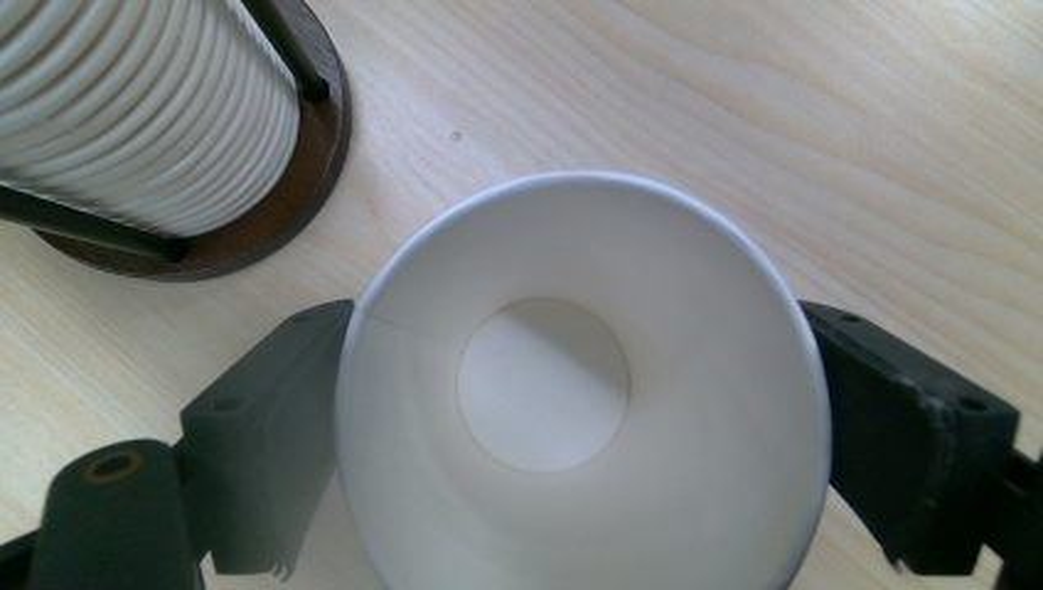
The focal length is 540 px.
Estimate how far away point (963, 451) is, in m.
0.06
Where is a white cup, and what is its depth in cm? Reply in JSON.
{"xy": [584, 406], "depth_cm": 16.5}
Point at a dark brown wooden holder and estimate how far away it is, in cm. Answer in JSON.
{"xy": [239, 242], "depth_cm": 15.9}
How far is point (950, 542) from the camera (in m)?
0.07
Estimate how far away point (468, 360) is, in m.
0.17
